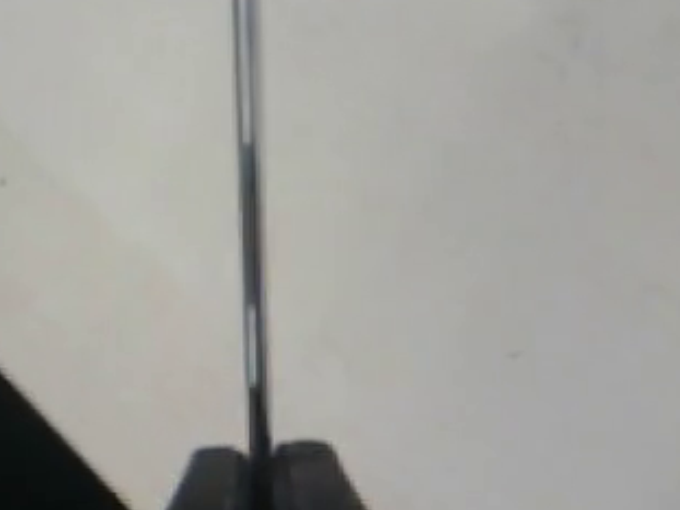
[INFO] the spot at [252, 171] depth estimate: 0.197 m
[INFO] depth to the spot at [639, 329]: 0.168 m
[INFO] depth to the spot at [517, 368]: 0.177 m
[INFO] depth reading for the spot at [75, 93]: 0.212 m
